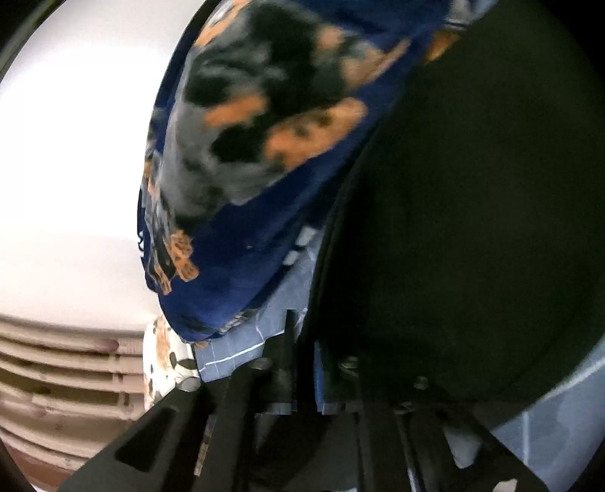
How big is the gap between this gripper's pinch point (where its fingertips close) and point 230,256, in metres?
0.071

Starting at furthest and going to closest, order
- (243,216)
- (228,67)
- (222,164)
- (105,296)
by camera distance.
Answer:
(105,296)
(243,216)
(222,164)
(228,67)

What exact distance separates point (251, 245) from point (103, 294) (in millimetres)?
644

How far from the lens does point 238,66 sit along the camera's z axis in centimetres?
8.3

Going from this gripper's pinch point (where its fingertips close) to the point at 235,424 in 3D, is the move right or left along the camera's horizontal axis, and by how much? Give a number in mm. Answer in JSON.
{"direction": "left", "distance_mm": 19}

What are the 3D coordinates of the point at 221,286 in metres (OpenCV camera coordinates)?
(-0.069, 0.027, 0.191)

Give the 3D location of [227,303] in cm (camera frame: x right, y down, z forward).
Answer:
(-7.0, 4.5, 21.2)

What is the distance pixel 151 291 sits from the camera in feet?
1.780

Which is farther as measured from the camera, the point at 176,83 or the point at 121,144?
the point at 121,144

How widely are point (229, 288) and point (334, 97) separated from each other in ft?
0.542

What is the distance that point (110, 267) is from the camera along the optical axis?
1.339ft

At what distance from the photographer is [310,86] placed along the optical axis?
0.088 m

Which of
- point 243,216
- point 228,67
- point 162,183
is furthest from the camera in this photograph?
point 162,183

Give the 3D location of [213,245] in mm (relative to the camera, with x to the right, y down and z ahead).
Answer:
(-63, -7, 160)

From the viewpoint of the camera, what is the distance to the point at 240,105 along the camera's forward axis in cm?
9.5

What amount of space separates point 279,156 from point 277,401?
10.8cm

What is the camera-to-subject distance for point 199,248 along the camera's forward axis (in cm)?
16.7

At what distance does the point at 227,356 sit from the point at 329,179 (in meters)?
0.340

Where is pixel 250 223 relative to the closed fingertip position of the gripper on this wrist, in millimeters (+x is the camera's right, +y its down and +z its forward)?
(-32, -56, 12)

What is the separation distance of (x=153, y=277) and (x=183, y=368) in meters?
0.354

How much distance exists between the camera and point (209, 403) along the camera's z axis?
2.52 inches

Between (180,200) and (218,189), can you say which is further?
(180,200)

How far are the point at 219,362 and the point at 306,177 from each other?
15.51 inches

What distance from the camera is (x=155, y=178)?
21.8cm

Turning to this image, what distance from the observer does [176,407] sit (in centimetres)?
5.3

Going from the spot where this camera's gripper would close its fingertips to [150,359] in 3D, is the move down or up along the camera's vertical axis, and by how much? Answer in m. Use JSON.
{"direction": "down", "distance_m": 0.337}

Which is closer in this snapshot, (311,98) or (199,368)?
(311,98)
